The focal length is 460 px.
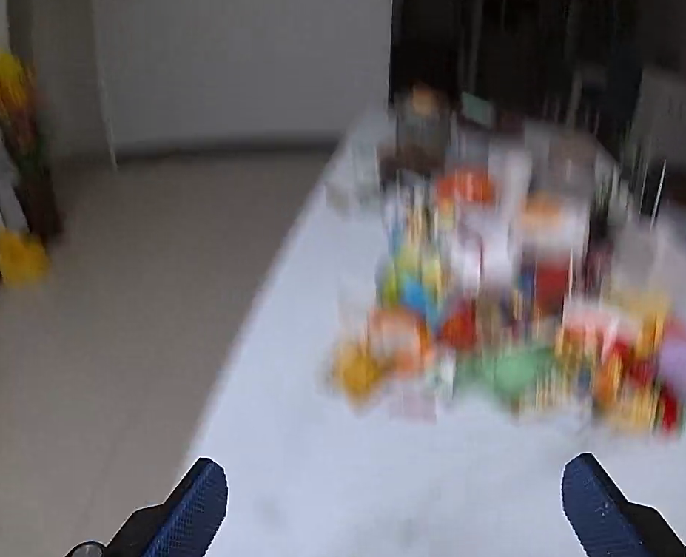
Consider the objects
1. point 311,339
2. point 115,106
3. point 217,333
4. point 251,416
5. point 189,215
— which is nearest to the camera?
point 251,416

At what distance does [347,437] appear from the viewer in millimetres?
423

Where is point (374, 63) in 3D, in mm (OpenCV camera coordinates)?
(188, -1560, 3040)

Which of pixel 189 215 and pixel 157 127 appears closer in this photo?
pixel 189 215

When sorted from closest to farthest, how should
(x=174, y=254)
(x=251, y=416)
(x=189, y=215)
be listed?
1. (x=251, y=416)
2. (x=174, y=254)
3. (x=189, y=215)

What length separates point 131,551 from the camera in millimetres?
74

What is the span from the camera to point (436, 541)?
0.324 metres

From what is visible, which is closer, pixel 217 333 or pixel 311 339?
pixel 311 339

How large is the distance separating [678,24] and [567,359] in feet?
18.327

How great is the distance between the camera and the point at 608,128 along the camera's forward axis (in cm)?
429.0

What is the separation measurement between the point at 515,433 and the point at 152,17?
3.788m

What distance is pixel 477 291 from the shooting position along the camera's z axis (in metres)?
0.498

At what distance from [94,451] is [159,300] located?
2.526 feet

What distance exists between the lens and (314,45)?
3.009m

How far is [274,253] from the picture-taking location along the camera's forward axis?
212.2 centimetres

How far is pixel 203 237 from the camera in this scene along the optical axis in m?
2.307

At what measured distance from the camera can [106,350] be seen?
160.5cm

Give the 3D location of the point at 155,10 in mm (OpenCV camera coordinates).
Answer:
(-1508, -2131, 2914)

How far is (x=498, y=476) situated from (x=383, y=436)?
118 mm

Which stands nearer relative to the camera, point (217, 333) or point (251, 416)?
point (251, 416)

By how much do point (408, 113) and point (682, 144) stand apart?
3148 mm

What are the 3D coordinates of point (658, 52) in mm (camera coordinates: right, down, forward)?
(3656, -2955, 4083)

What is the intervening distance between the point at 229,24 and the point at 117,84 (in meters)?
1.097
